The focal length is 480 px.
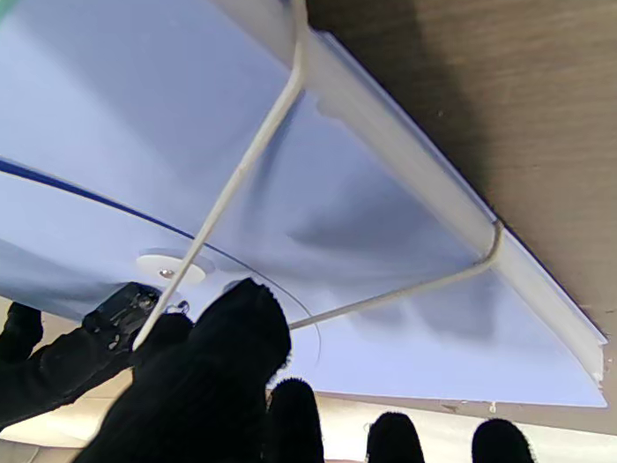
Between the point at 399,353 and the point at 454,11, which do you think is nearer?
the point at 454,11

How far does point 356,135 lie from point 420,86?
0.84 inches

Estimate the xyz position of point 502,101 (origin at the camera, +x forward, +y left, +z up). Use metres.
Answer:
(0.101, -0.040, 0.026)

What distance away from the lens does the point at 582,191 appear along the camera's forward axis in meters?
0.12

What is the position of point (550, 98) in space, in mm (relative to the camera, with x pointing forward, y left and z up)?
(98, -48, 26)

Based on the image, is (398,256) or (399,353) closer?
(398,256)

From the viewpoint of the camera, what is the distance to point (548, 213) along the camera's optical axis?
13.3 centimetres

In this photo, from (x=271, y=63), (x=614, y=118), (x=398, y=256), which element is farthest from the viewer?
(x=398, y=256)

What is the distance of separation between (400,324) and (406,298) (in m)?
0.02

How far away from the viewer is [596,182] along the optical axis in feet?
0.38

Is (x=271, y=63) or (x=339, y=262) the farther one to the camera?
(x=339, y=262)

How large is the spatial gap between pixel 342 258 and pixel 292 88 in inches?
2.56

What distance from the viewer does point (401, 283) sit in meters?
0.14

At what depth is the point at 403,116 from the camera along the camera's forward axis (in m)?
0.10

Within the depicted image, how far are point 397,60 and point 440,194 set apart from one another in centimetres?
3.1

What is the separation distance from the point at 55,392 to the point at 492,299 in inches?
7.33

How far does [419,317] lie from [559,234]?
0.05m

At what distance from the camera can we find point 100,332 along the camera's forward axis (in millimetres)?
203

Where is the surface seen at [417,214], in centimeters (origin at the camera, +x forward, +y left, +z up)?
(11.0, -2.5, 0.4)

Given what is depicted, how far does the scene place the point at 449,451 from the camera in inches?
17.87

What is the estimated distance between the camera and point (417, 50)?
9.4 cm

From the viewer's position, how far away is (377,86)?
0.316ft

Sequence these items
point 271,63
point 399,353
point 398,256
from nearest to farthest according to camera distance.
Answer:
1. point 271,63
2. point 398,256
3. point 399,353
